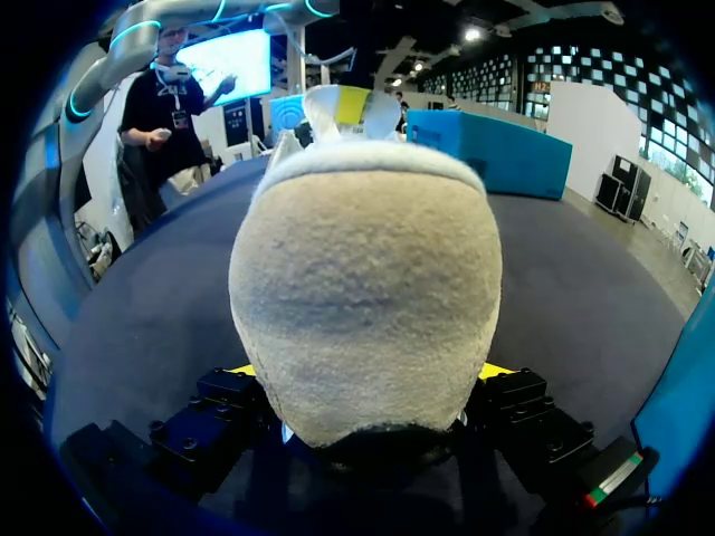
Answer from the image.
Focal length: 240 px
range to pixel (480, 257) ... 0.053 m
d_depth(pixel (468, 84), pixel (259, 89)) ... 2.939 m
3D distance between pixel (191, 230) and pixel (461, 287) ... 0.390 m
farther from viewpoint pixel (387, 197) vs pixel (531, 130) ... pixel (531, 130)
pixel (461, 287) depth (from camera) ... 0.053 m
